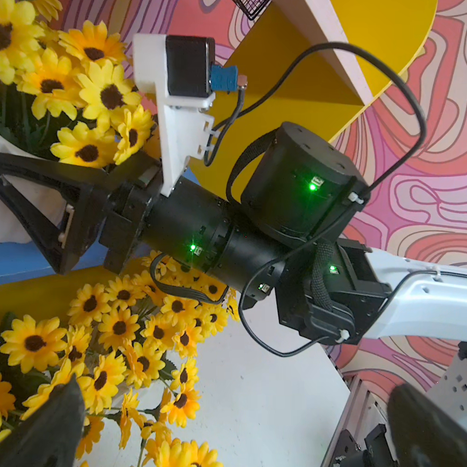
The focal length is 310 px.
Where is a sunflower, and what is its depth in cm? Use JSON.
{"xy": [33, 339], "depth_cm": 20.9}
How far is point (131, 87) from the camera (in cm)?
19.4
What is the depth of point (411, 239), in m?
0.728
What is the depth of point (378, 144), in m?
0.755
